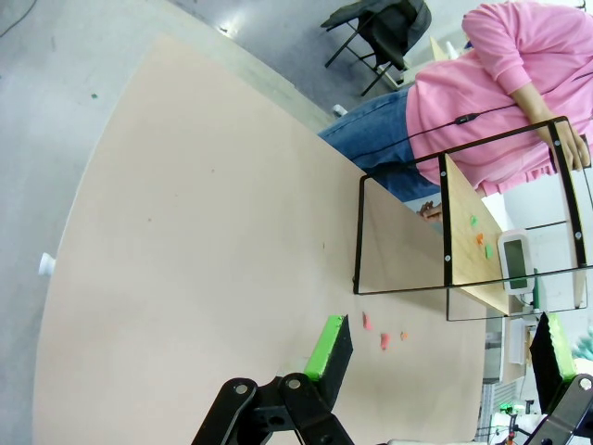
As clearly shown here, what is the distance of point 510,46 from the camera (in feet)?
1.592

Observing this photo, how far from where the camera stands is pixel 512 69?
1.656 ft

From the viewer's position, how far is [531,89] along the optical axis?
51.0 cm
